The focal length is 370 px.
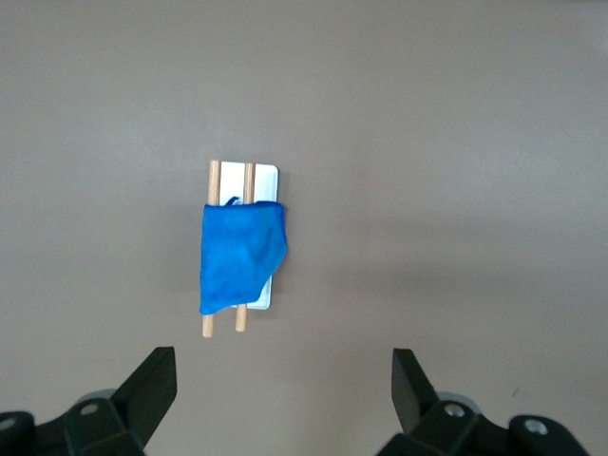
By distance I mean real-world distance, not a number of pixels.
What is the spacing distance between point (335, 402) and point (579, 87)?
0.670 meters

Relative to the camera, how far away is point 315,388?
656 millimetres

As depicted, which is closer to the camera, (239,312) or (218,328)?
(239,312)

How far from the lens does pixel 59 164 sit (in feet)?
2.001

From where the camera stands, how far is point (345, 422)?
0.663m

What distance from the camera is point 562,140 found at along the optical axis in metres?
0.602

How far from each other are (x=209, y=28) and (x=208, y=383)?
1.973 feet

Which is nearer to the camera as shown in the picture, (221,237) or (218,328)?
(221,237)

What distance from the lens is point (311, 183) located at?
61.3cm

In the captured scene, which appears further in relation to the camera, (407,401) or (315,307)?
(315,307)

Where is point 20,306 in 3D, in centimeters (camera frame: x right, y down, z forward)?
(-50.2, 13.0, 63.9)

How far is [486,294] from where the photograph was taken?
0.634 metres

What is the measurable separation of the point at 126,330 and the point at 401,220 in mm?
514

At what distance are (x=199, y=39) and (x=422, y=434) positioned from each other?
25.29 inches

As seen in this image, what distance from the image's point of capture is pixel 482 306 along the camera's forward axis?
636 mm

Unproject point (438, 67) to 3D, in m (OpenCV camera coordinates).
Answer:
(0.212, -0.265, 0.590)

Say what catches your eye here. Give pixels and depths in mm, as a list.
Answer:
- towel (241, 257): 509 mm
- rods (208, 324): 512 mm

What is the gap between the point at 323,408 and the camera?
25.99 inches
